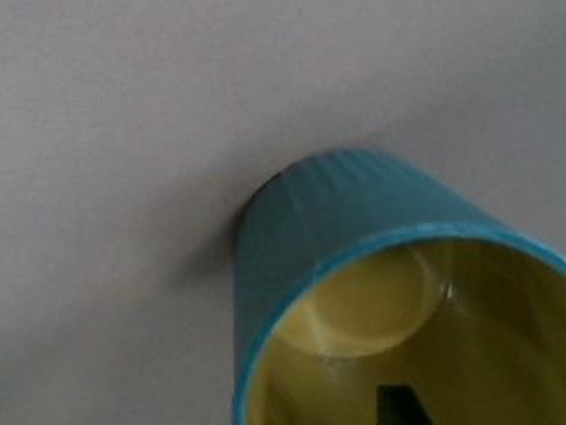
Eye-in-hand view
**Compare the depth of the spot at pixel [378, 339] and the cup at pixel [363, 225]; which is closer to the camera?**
The cup at pixel [363, 225].

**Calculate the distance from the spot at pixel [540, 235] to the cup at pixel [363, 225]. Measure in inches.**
Approximately 4.7 in.

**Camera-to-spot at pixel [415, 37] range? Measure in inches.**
Approximately 8.4 in.

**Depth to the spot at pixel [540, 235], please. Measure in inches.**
Approximately 9.2 in.

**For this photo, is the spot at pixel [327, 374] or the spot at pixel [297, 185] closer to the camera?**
The spot at pixel [297, 185].

